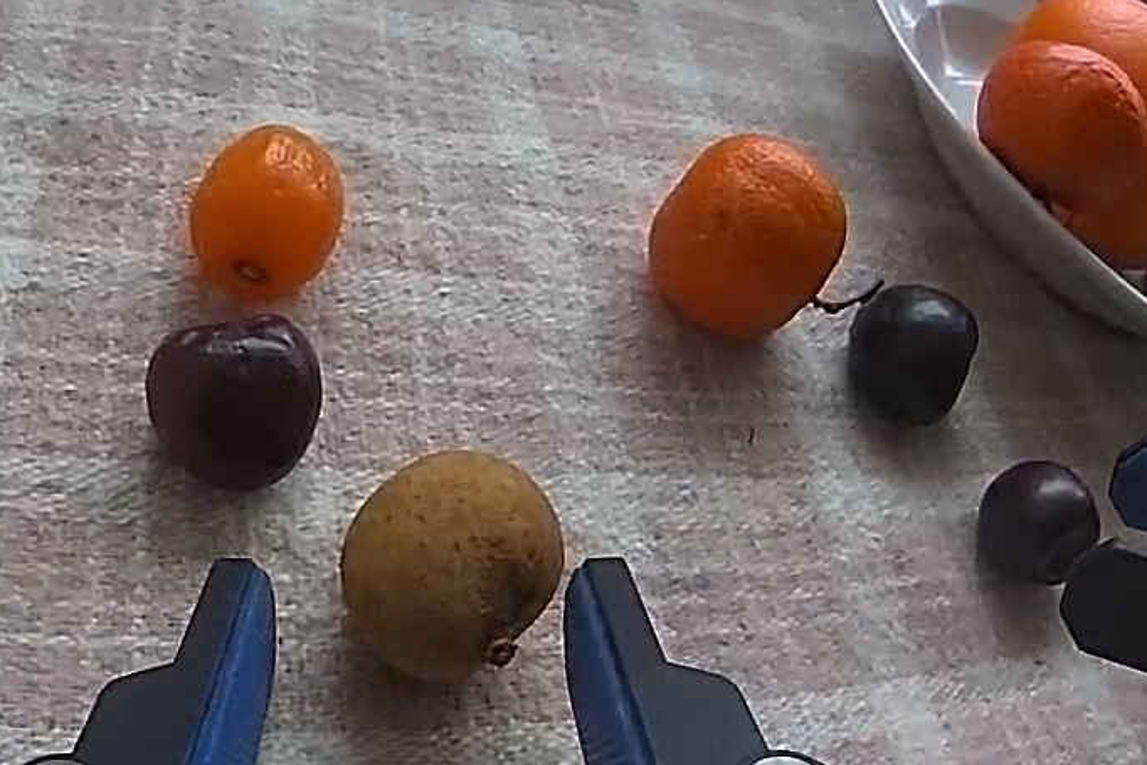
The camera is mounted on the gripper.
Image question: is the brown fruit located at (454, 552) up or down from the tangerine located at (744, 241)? Down
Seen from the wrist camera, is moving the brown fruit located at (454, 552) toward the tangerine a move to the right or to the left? Right
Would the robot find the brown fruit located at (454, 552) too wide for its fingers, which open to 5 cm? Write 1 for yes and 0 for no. 0
